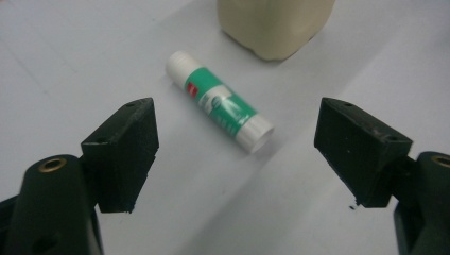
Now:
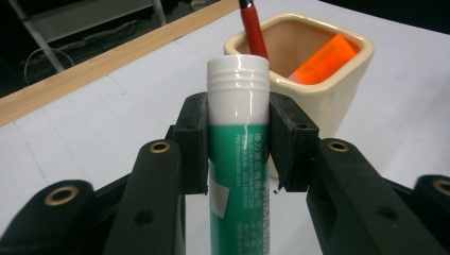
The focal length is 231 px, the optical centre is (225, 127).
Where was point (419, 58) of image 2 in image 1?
out of view
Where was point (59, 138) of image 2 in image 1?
[32, 32]
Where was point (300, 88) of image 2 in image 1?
out of view
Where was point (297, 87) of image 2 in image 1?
out of view
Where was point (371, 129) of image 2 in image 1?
[371, 15]
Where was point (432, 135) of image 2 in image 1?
[435, 19]
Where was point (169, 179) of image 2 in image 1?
on the gripper
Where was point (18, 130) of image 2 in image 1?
out of view
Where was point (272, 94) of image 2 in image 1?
on the gripper
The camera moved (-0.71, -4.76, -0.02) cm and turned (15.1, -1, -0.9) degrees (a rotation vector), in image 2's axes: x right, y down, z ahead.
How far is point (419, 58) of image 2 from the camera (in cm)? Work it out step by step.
In image 1: out of view, so can't triangulate
Depth: about 31.7 cm
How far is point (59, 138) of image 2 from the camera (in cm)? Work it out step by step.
In image 1: (32, 32)
Lens distortion: small
With the camera's turn undone = (32, 32) rotated by (-15.1, 1, 0.9) degrees = (53, 96)
Disparity in y = 96 - 138 = -42 px
Pixels from centre = 96 - 127 = -31 px
Depth = (focal length * move down - pixels from centre * move ahead) / disparity = (231 * (-4.76) - (-31) * (-0.02)) / (-42) = (-1099.56 - 0.62) / (-42) = -1100.18 / (-42) = 26.2 cm
